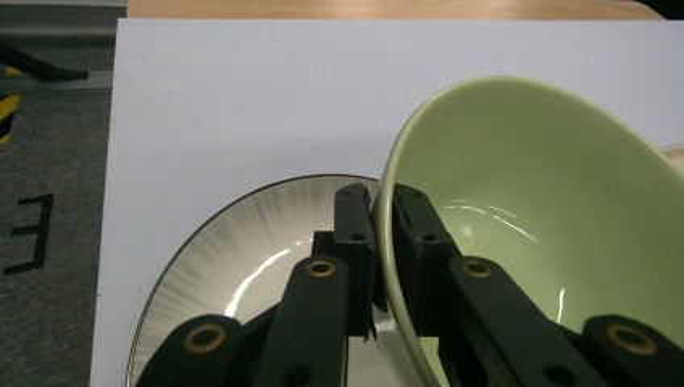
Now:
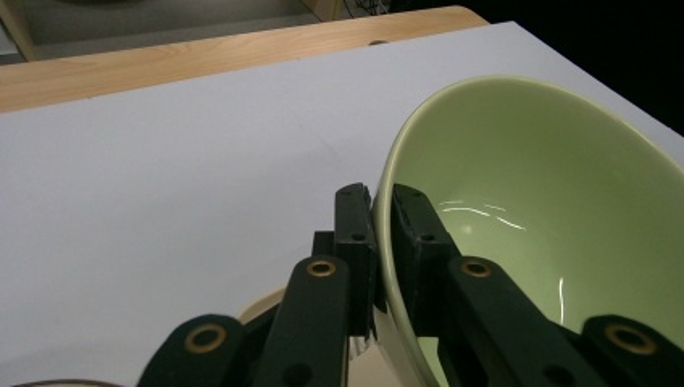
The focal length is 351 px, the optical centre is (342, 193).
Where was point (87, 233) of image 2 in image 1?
[353, 109]
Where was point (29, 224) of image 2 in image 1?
[314, 94]
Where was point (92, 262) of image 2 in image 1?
[359, 128]
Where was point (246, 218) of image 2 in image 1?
hidden
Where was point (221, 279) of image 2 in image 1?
hidden
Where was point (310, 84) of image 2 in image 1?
[506, 41]
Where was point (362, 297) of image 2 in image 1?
on the gripper
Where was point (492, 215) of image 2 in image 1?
moved
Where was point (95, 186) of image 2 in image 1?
[353, 79]
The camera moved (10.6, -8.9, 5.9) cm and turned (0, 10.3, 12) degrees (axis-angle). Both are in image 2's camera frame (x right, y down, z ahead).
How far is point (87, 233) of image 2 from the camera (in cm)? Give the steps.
Match in image 1: (353, 109)
Lens distortion: small
Without the rotation = (353, 109) rotated by (0, -10.3, -12) degrees = (272, 114)
Parallax in x = 272 - 87 = 185 px
Pixels from centre = 272 - 342 = -70 px
Depth = (focal length · move right - pixels from centre · move ahead) / parallax = (351 · 10.6 - (-70) · 5.9) / 185 = (3720.6 - (-413)) / 185 = 4133.6 / 185 = 22.3 cm
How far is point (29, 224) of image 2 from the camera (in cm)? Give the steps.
Match in image 1: (314, 94)
Lens distortion: small
Without the rotation = (314, 94) rotated by (0, -10.3, -12) degrees = (228, 105)
Parallax in x = 228 - 29 = 199 px
Pixels from centre = 228 - 342 = -114 px
Depth = (focal length · move right - pixels from centre · move ahead) / parallax = (351 · 10.6 - (-114) · 5.9) / 199 = (3720.6 - (-672.6)) / 199 = 4393.2 / 199 = 22.1 cm
